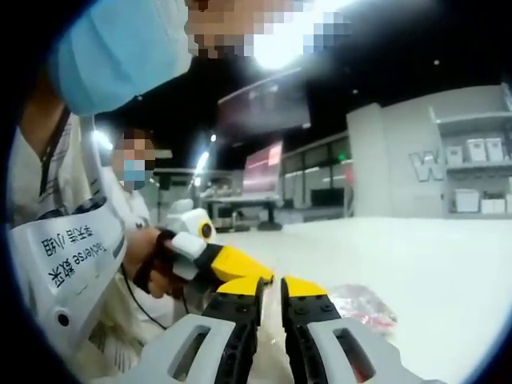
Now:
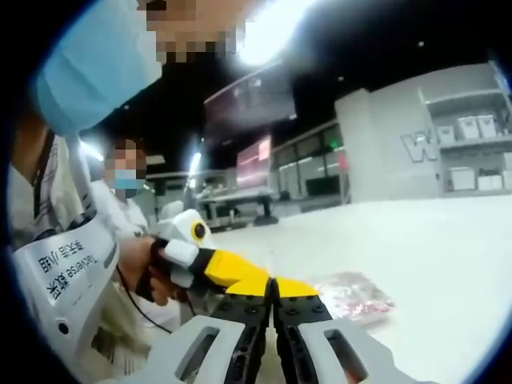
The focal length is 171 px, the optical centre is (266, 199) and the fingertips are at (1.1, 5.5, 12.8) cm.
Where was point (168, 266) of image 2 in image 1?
[173, 257]
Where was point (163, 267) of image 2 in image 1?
[167, 258]
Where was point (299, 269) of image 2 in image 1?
[304, 274]
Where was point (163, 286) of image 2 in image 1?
[163, 278]
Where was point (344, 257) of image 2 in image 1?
[348, 269]
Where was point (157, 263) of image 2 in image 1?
[161, 254]
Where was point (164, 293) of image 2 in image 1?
[162, 285]
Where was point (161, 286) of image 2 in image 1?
[160, 279]
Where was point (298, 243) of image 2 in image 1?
[301, 251]
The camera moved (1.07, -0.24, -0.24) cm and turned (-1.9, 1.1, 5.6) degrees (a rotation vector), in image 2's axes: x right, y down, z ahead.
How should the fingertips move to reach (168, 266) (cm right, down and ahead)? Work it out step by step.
Same point in image 1: (173, 257)
Lens distortion: too large to triangulate
Depth ≈ 13.4 cm
Right of the camera ≈ -9.3 cm
Down from the camera ≈ 6.4 cm
Offset = (right, down, depth) − fingertips = (-9.3, 6.4, 13.4) − (1.1, 5.5, 12.8) = (-10.4, 0.9, 0.6) cm
If I closed now, would that point be between the fingertips? no
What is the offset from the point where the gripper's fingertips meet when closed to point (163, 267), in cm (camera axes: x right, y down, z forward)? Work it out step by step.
Same point in image 1: (167, 258)
Lens distortion: too large to triangulate
Depth ≈ 13.8 cm
Right of the camera ≈ -10.3 cm
Down from the camera ≈ 6.8 cm
Offset = (right, down, depth) − fingertips = (-10.3, 6.8, 13.8) − (1.1, 5.5, 12.8) = (-11.4, 1.3, 1.0) cm
If I closed now, would that point be between the fingertips? no
